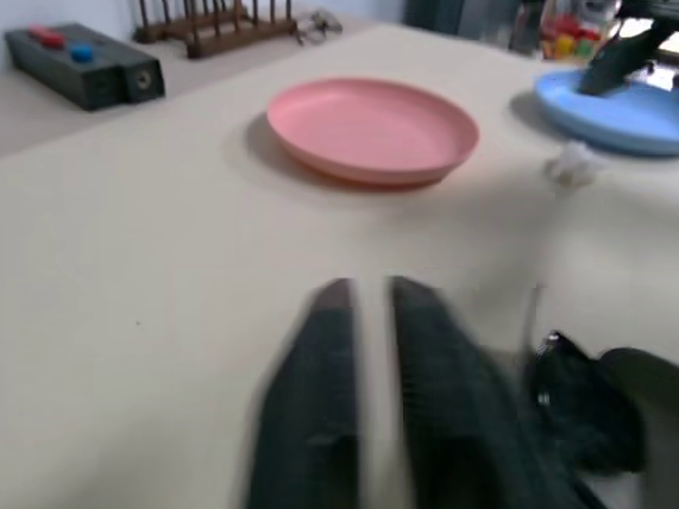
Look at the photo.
What's the length of the vector from point (576,205) to point (610,431), in centimeters?
~22.1 cm

Roughly how far is point (252,29) from point (584,247) in the actual scene, in centimeters?
~52.6 cm

delta depth point (99,86) vs point (584,247), in centimeters?
~10.9 cm

